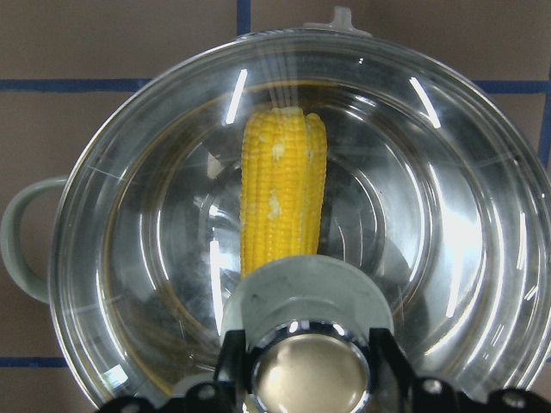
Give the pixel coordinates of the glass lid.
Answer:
(431, 216)

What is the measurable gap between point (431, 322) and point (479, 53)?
7.99 inches

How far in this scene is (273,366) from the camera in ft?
0.440

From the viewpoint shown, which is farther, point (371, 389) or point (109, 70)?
point (109, 70)

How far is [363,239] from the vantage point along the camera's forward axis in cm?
30.3

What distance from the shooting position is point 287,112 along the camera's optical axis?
224mm

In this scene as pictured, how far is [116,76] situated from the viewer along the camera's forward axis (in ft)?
0.994

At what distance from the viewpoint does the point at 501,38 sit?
0.300 m

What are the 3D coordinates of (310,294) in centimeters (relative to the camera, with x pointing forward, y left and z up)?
(15.0, -1.3, -3.2)

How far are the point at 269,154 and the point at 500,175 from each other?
119mm

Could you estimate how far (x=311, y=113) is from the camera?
0.775 feet

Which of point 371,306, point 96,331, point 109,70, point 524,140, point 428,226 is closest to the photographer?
point 371,306

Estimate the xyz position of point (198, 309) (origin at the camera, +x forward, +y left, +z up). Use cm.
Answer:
(30.1, 5.9, -7.6)

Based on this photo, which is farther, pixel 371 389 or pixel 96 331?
pixel 96 331

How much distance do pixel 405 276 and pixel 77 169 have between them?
0.228 meters

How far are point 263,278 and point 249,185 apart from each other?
3.48 inches

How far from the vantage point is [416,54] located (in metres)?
0.183

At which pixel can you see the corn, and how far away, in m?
(283,189), 0.227 m

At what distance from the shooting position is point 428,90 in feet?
0.629
